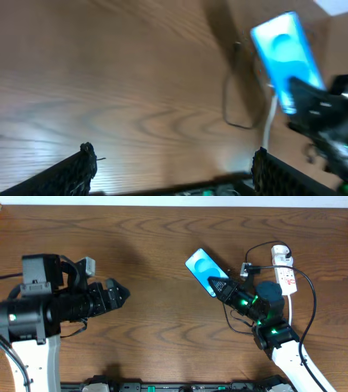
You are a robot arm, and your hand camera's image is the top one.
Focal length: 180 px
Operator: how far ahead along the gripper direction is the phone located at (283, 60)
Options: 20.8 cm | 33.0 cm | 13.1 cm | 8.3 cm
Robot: 20.8 cm
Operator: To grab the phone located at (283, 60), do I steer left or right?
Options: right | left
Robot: right
